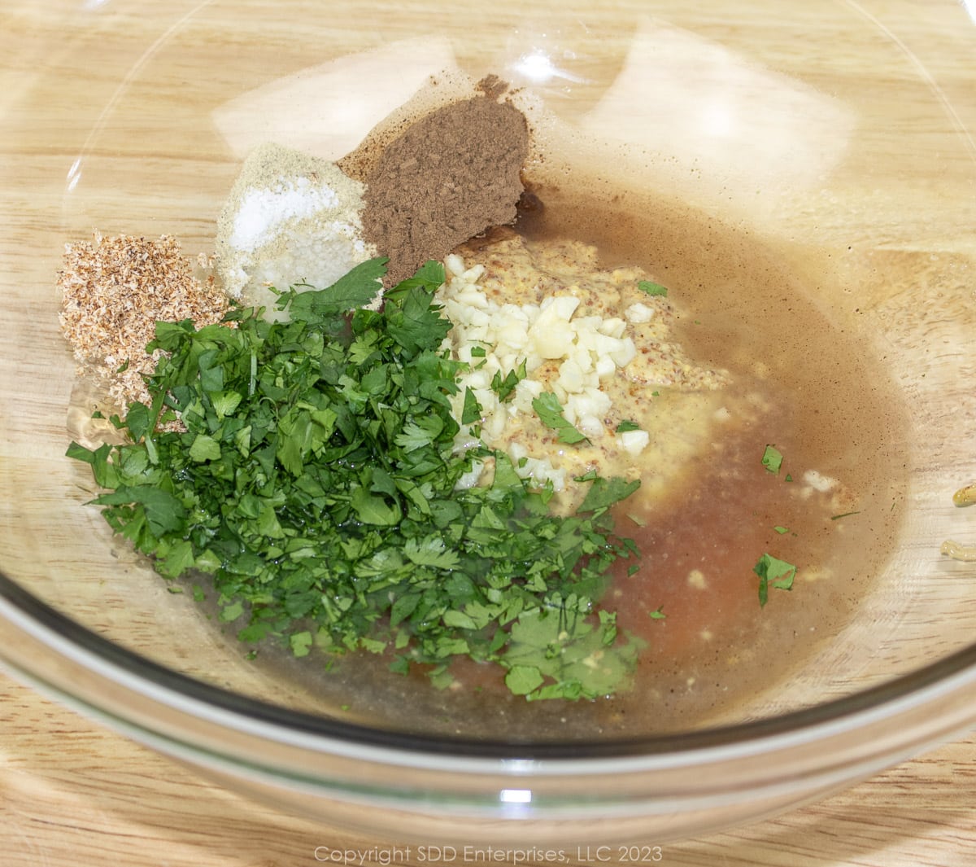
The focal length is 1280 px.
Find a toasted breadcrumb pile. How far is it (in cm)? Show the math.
Position in the image: (128, 304)
Endpoints: (87, 369), (171, 236)
Apparent span = √((171 - 87)² + (369 - 236)²) = 157 px
Real span ≈ 2.5 cm
Depth = focal length · real span / apparent span = 1280 · 2.5 / 157 = 20.4 cm
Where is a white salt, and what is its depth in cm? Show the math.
Position in the image: (288, 228)
Endpoints: (231, 295), (338, 169)
Apparent span = √((338 - 231)² + (295 - 169)²) = 165 px
Real span ≈ 2.9 cm
Depth = focal length · real span / apparent span = 1280 · 2.9 / 165 = 22.5 cm
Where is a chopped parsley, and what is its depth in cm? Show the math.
Position in the image: (360, 498)
Endpoints: (150, 381), (638, 646)
Apparent span = √((638 - 150)² + (646 - 381)²) = 555 px
Real span ≈ 8.1 cm
Depth = focal length · real span / apparent span = 1280 · 8.1 / 555 = 18.7 cm
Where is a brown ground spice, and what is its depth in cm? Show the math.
Position in the image: (446, 181)
Endpoints: (380, 253), (516, 108)
Apparent span = √((516 - 380)² + (253 - 108)²) = 199 px
Real span ≈ 3.6 cm
Depth = focal length · real span / apparent span = 1280 · 3.6 / 199 = 23.2 cm
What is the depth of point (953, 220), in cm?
21.8
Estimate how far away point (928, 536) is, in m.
0.196
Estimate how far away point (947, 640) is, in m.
0.173
